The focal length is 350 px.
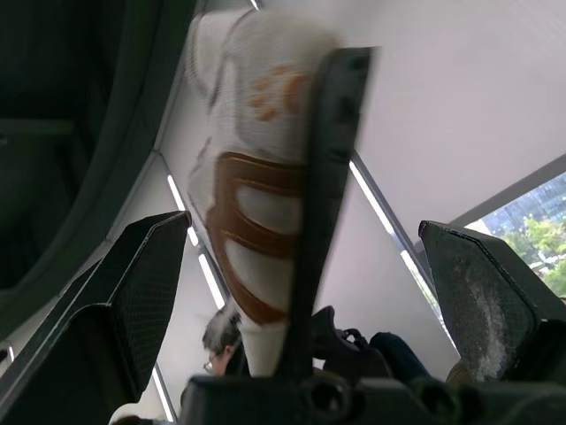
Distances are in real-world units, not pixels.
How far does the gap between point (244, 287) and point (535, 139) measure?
89.2 centimetres

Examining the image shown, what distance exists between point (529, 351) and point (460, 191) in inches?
36.23

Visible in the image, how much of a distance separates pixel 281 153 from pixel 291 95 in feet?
0.047

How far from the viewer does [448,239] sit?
3.62 inches

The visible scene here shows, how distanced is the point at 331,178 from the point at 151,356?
6.0cm

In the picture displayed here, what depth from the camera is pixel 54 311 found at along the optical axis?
0.063 meters

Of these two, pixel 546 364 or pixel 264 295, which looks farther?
pixel 264 295

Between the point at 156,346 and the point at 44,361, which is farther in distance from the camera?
the point at 156,346

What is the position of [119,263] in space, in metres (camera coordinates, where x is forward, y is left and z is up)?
(0.071, 0.033, -0.011)

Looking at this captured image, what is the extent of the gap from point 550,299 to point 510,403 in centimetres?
2.7

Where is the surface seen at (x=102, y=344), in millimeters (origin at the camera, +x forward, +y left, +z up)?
(65, 34, -26)

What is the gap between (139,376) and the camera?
0.233ft

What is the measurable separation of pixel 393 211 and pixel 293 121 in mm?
975

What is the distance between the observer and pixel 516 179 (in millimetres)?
806

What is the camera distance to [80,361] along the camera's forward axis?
0.200ft

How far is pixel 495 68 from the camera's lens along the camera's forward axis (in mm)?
775

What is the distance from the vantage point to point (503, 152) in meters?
0.805

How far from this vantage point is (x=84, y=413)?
0.062 meters

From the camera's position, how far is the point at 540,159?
76.4 centimetres

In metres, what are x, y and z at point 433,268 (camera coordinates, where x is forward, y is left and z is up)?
(0.100, -0.045, -0.017)
